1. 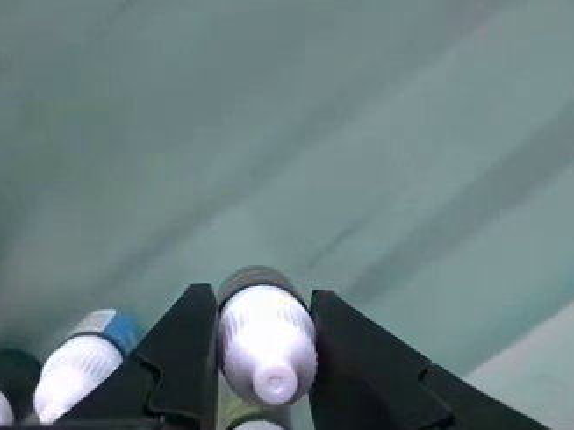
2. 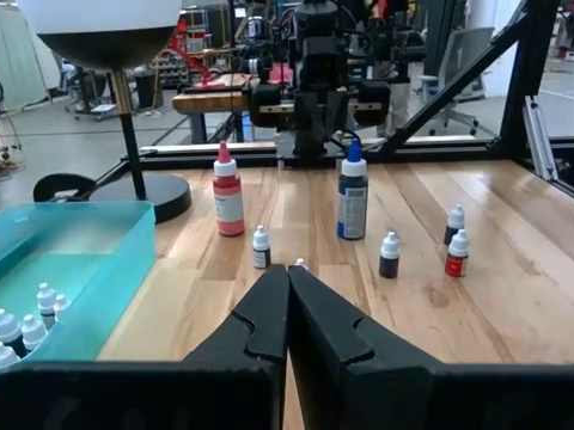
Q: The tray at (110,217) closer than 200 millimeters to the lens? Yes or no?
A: No.
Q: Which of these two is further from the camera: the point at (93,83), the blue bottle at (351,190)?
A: The point at (93,83).
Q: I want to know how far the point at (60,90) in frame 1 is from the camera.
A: 145 millimeters.
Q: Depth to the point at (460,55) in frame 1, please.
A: 154 millimeters.
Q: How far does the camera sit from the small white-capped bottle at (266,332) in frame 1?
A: 85 millimeters.
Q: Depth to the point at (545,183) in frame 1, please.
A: 159 millimeters.
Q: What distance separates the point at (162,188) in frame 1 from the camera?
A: 150 millimeters.
